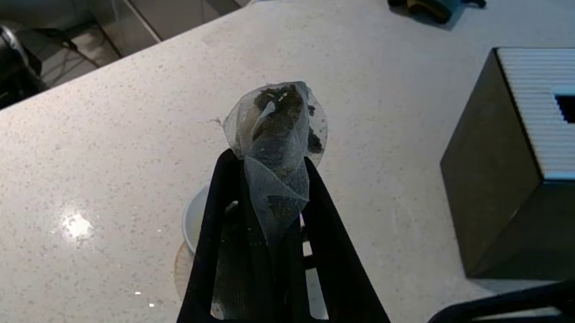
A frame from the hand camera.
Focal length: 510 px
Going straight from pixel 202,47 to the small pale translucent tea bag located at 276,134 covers 562 mm.
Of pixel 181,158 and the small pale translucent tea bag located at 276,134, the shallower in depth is the small pale translucent tea bag located at 276,134.
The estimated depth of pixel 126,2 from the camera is 1334 mm.
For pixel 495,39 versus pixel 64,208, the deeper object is pixel 495,39.
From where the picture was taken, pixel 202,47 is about 652 mm away.
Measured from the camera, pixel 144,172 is 529 mm away.
